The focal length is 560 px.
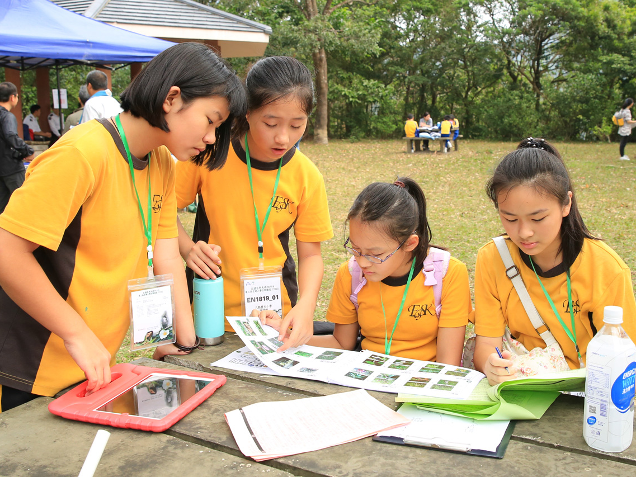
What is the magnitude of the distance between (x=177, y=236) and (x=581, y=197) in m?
8.37

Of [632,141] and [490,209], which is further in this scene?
[632,141]

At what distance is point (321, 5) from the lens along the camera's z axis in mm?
21757

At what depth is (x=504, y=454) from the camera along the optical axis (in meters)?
1.27

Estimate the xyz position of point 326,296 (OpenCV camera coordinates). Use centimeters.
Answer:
(7, 49, 474)

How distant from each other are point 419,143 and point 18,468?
55.7 ft

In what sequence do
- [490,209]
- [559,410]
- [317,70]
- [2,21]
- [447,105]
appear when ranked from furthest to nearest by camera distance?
[447,105], [317,70], [490,209], [2,21], [559,410]

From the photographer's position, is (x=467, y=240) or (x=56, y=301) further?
(x=467, y=240)

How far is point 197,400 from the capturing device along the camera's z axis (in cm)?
152

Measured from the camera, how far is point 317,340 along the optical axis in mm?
2381

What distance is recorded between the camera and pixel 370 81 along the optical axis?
22.0m

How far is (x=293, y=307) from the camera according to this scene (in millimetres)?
2073

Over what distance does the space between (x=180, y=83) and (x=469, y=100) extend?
2429 cm

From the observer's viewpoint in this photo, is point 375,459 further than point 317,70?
No

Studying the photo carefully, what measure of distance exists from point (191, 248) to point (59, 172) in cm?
71

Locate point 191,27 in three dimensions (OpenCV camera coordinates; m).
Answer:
(-2.65, -4.44, 11.78)

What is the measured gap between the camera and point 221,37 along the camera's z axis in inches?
478

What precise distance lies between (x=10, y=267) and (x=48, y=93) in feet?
46.2

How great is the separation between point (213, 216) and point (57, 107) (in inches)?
377

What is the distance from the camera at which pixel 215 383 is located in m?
1.64

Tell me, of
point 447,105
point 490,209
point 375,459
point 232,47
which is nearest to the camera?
point 375,459

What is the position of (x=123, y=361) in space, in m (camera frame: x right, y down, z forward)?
(-1.25, 0.79, 3.60)

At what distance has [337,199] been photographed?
9.22 meters
